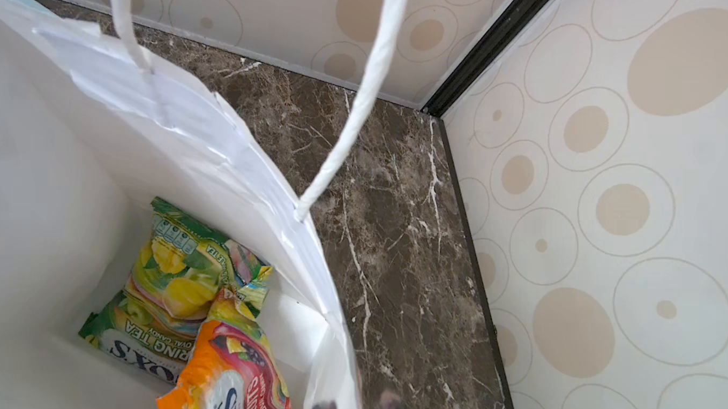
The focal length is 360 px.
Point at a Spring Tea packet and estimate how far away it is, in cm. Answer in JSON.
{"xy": [190, 263], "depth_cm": 28.9}
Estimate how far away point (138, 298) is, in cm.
28.7
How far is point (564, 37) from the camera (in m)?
0.519
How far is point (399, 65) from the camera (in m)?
0.661
